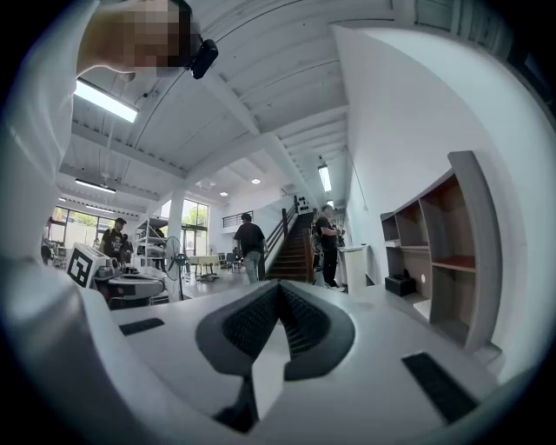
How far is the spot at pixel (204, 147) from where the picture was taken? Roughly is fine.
~1.99 m.
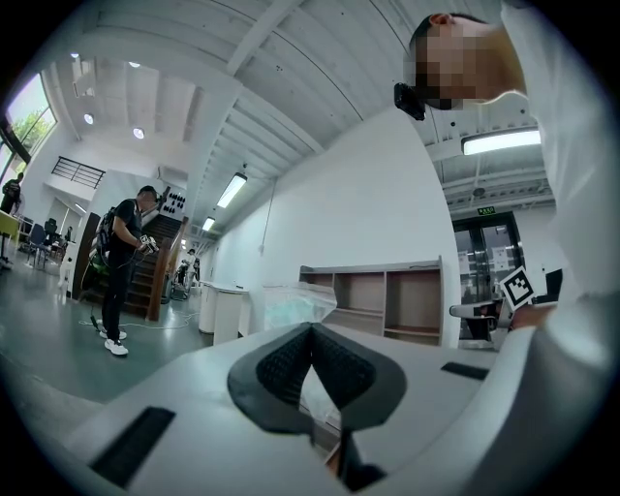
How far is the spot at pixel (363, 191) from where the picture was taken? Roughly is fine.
~1.04 m.
